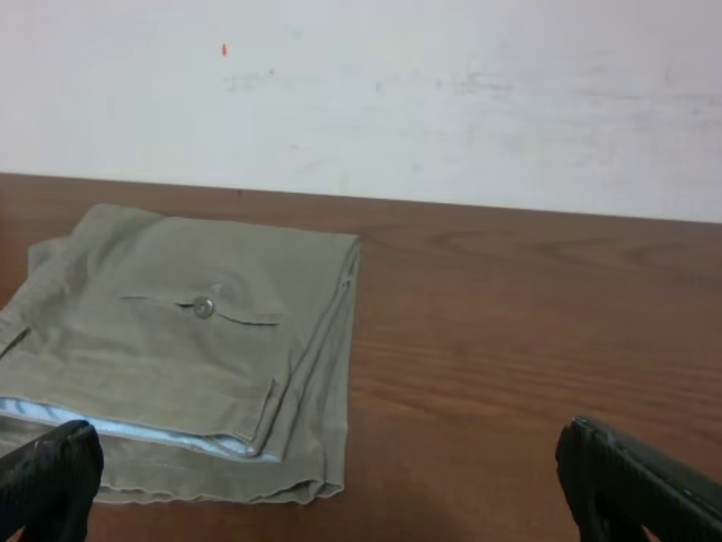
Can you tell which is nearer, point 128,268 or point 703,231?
point 128,268

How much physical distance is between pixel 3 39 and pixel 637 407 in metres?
0.71

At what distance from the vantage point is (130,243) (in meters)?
0.43

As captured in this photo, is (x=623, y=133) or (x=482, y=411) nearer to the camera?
(x=482, y=411)

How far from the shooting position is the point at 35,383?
28.4cm

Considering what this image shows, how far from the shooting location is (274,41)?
51.6cm

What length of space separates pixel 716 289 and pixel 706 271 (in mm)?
36

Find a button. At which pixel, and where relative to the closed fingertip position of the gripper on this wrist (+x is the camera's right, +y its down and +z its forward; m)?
(203, 307), offset (-0.112, -0.006, 0.265)

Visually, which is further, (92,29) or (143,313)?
(92,29)

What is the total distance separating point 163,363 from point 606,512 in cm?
27.9

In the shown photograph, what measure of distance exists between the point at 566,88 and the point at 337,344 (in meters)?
0.38

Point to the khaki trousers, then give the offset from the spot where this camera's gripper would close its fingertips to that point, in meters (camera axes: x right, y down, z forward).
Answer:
(172,339), offset (-0.122, 0.013, 0.230)

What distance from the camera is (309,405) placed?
0.998 ft

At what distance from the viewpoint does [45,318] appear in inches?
13.21

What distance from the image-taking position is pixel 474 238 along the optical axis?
21.20 inches

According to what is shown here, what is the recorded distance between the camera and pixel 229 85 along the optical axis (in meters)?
0.54

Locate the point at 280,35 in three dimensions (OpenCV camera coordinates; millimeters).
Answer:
(-86, -250, 512)

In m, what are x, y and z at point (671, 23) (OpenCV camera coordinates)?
(0.306, -0.244, 0.497)

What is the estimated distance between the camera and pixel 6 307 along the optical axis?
1.067 ft
